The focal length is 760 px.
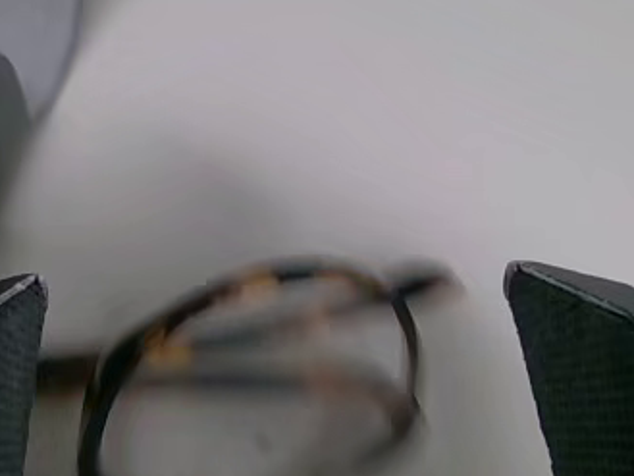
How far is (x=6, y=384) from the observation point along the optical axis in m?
0.080

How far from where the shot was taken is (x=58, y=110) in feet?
0.538

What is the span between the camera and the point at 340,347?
0.147 m

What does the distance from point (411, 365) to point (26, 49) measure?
0.109m

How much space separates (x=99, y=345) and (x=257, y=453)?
0.034 meters

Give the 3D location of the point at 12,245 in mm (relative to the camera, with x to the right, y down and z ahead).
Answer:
(-57, 1, 138)

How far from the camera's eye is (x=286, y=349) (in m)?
0.144

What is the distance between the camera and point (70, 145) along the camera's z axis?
0.519 feet

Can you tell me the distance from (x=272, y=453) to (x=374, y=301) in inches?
1.51

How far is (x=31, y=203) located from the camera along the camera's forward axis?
146 millimetres

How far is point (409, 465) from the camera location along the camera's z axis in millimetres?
135

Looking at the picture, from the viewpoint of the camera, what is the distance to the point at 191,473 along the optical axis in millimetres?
127

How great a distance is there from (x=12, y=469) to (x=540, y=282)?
6.7 cm

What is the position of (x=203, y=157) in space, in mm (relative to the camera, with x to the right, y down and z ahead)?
(-25, -18, 166)

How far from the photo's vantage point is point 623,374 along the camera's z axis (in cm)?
7.9

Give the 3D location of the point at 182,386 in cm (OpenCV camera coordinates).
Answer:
(-2.4, 2.7, 13.4)
